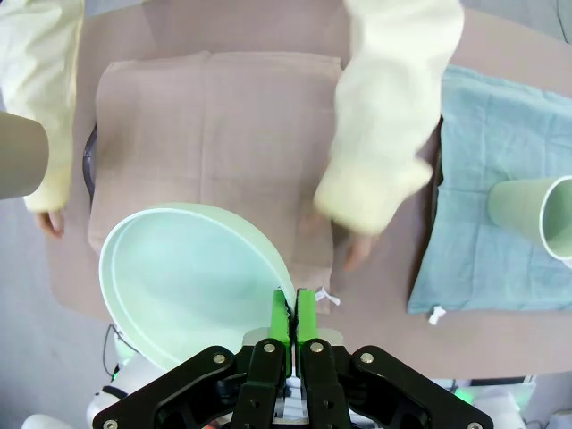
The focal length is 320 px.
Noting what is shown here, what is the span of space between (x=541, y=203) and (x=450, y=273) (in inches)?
7.32

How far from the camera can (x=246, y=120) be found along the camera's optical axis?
0.44m

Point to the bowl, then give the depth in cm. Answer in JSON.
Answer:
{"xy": [189, 278], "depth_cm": 17.4}

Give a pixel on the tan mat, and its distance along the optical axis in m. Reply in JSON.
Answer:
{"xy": [224, 117], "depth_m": 0.446}

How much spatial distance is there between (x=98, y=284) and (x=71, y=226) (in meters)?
0.12

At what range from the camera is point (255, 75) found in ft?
1.38

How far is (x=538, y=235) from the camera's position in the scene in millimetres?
258

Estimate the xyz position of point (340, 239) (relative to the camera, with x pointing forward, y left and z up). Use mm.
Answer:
(451, -74, -26)

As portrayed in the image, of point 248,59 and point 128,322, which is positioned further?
point 248,59

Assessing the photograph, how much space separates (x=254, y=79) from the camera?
423 millimetres

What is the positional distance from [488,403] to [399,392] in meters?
0.73

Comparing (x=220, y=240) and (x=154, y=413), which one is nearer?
(x=154, y=413)

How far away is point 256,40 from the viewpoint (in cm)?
42.9

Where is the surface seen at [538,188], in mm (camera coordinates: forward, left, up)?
(269, -264, 35)

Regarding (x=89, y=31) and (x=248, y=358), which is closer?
(x=248, y=358)

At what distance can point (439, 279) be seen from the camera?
1.351ft

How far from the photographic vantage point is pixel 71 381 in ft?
5.59

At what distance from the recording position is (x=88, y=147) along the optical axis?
46.4 centimetres

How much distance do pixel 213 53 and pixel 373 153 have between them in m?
0.32
